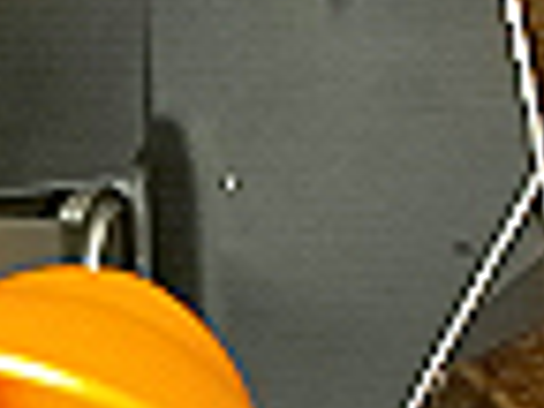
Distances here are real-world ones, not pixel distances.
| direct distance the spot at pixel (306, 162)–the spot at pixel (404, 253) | 8 cm |
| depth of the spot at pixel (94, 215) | 44 cm |
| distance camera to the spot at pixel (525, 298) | 43 cm |
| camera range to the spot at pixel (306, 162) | 44 cm |
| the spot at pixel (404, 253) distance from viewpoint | 42 cm |
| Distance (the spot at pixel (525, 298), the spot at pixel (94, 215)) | 26 cm |
